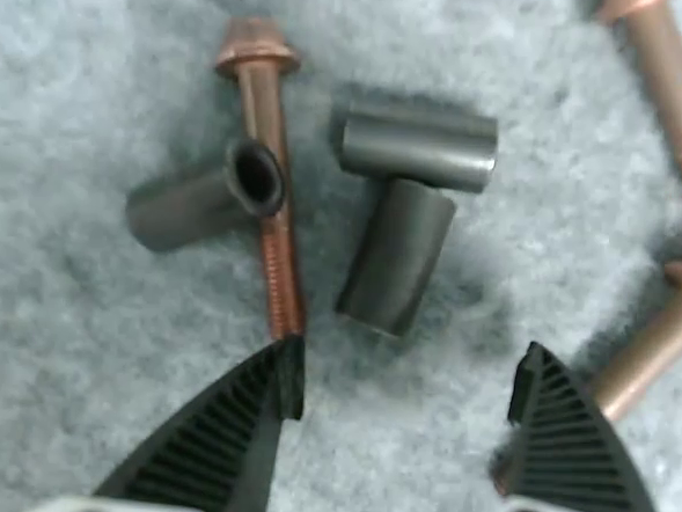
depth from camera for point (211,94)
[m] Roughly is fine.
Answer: 0.13 m or so.
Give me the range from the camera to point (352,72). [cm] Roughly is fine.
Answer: It's roughly 13 cm from the lens.
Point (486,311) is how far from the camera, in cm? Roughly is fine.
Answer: Looks like 13 cm.
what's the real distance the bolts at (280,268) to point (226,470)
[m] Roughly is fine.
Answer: Around 0.05 m, point to point.
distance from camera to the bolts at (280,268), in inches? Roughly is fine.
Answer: That's 5 in.
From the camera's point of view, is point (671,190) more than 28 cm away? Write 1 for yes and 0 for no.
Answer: 0
